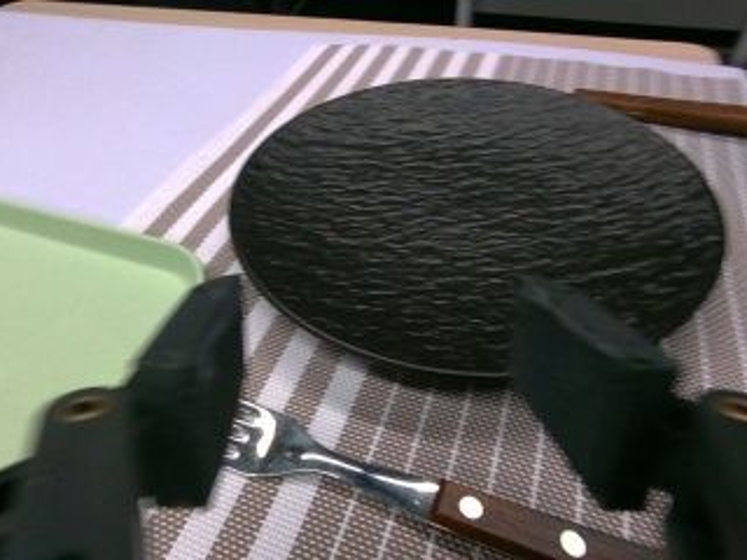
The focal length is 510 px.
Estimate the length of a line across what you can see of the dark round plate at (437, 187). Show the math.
True span ≈ 19.7 cm
Edges: (232, 227), (722, 227)
Span in pixels = 722 − 232 = 490 px
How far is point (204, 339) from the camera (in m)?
0.074
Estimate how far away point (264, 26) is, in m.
0.473
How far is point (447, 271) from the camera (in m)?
0.209
